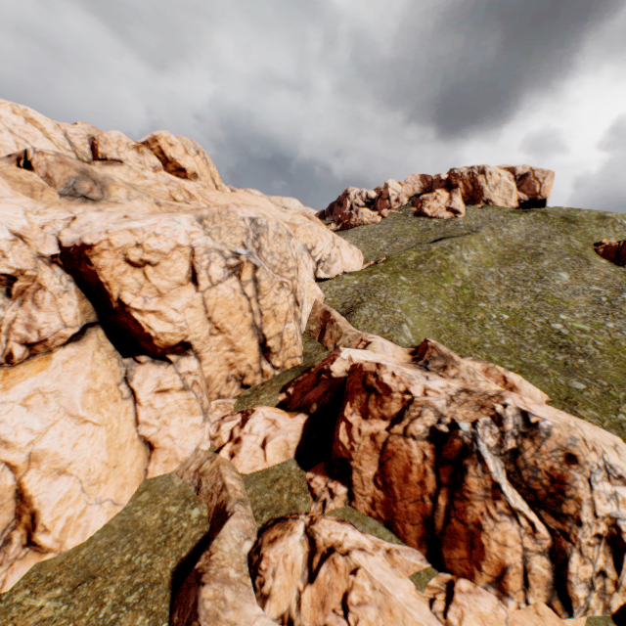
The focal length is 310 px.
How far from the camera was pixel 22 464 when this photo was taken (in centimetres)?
1516

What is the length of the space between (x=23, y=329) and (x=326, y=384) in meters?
19.5

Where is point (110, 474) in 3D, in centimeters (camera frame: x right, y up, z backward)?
(-1125, -897, -1734)

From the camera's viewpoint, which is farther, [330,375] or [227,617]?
[330,375]

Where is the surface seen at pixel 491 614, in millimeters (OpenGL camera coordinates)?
(7263, -12277, -12734)

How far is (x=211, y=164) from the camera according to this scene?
50125mm

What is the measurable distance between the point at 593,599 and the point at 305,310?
3059cm

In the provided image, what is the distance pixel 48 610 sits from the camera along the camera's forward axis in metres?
12.6

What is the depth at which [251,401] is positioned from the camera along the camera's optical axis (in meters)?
26.2

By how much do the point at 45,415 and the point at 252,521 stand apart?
1220 cm

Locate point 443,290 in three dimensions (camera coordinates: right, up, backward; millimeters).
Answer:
(19543, 3440, -46844)

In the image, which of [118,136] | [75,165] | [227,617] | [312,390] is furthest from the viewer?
[118,136]

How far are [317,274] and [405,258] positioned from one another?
55.1 ft

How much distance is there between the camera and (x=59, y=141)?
35.7 meters

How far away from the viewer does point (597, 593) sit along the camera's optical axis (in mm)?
13328

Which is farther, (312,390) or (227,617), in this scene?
(312,390)

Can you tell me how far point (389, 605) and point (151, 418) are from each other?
647 inches

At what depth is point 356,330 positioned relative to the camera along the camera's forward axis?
35688 mm

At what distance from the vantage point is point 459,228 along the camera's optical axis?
74688mm

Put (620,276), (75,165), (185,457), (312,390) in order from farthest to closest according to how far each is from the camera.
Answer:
1. (620,276)
2. (75,165)
3. (312,390)
4. (185,457)

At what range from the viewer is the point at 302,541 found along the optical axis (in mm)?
14531

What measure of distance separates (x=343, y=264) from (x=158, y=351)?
3582cm

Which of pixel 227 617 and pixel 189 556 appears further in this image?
pixel 189 556
